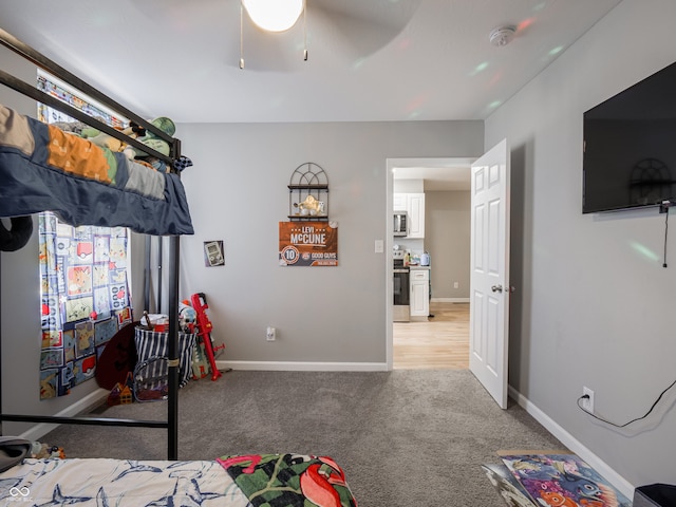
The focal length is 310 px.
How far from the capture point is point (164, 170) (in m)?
1.66

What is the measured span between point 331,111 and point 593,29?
1.81 m

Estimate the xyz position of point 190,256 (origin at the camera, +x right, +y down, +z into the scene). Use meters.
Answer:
(-1.46, 0.03, 3.12)

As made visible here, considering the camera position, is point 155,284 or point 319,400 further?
point 155,284

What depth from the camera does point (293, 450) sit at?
1887 millimetres

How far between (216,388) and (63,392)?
1.02 m

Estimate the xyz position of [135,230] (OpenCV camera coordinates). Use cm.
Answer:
(-88, -10, 137)

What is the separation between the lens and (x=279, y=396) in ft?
8.41

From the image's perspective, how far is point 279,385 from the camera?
278 centimetres

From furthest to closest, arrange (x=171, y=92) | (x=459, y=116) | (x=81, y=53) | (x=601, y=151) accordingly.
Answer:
1. (x=459, y=116)
2. (x=171, y=92)
3. (x=81, y=53)
4. (x=601, y=151)

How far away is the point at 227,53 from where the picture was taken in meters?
1.93

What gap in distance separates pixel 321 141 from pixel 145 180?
6.51ft

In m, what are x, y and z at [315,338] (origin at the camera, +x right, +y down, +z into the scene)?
(-0.22, 0.84, 3.09)

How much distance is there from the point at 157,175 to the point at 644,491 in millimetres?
2432

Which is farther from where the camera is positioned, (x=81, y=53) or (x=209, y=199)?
(x=209, y=199)

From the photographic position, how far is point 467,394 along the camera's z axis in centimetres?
257

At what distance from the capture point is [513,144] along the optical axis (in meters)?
2.51

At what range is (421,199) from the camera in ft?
18.1

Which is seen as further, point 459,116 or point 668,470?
point 459,116

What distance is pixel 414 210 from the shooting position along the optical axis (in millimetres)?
5543

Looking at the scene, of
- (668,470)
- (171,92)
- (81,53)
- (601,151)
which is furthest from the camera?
(171,92)

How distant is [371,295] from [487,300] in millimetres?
1027

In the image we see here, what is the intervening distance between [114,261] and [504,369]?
3216 mm
